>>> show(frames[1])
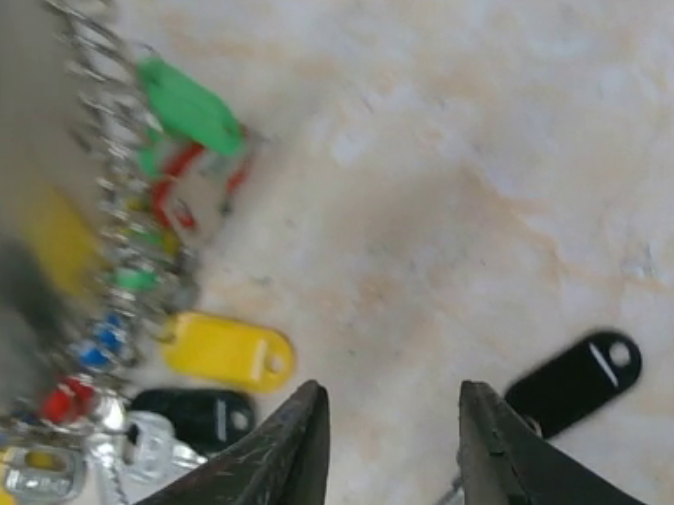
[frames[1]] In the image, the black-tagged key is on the right.
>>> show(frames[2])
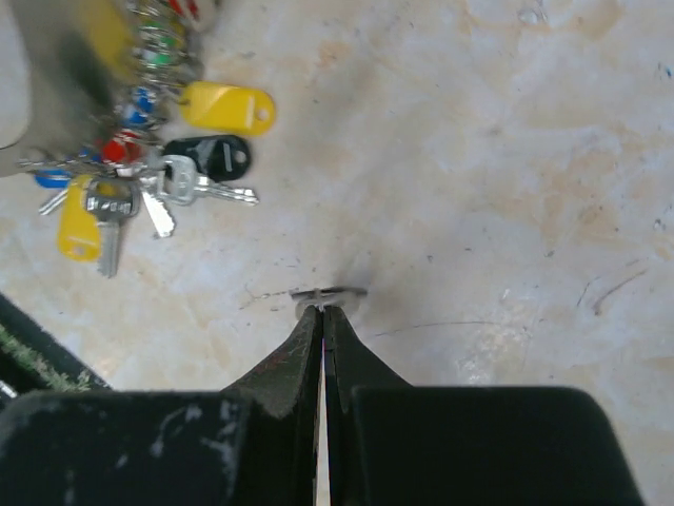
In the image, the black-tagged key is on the left.
